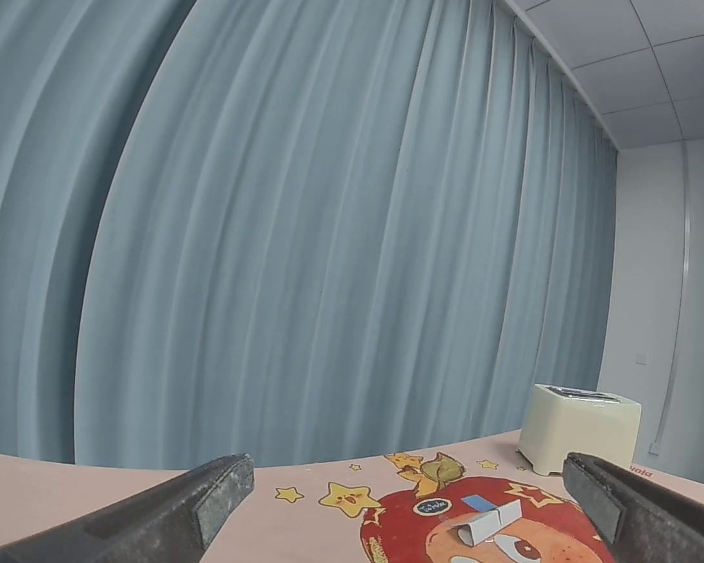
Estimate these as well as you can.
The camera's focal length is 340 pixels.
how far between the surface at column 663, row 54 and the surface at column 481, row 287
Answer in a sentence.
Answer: It comes to 199.4 centimeters.
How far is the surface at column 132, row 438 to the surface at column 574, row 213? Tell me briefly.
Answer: 249.6 centimeters
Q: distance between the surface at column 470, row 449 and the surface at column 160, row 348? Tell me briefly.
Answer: Roughly 76.4 centimeters.
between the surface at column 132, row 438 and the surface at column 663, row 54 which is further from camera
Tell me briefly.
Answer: The surface at column 663, row 54, I'd say.
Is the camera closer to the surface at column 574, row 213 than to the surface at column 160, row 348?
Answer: no
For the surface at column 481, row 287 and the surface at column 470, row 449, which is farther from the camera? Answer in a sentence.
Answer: My answer is the surface at column 481, row 287.
